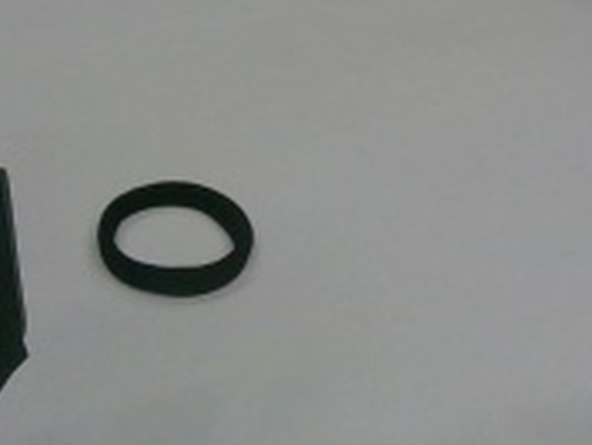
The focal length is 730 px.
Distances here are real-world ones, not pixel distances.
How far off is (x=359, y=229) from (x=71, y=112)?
0.13 metres

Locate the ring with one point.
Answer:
[172,235]

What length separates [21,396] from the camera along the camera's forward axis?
0.20 meters

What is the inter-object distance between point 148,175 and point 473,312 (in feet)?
0.41

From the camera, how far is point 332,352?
21.2 cm

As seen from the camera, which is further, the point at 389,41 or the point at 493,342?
the point at 389,41

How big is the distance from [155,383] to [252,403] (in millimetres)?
28

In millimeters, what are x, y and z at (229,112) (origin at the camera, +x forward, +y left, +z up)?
(299, 27, 46)

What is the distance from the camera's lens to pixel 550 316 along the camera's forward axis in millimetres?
223

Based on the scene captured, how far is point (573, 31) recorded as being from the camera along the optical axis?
35.0 centimetres

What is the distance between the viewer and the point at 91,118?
29.4 cm

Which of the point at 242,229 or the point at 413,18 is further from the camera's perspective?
the point at 413,18

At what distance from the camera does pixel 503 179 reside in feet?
0.88

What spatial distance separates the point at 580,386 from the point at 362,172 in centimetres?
10.7

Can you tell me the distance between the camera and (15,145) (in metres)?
0.28

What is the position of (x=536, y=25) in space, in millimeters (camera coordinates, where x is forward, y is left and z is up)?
(353, -120, 98)

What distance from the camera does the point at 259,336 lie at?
0.709ft

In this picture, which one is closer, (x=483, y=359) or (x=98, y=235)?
(x=483, y=359)
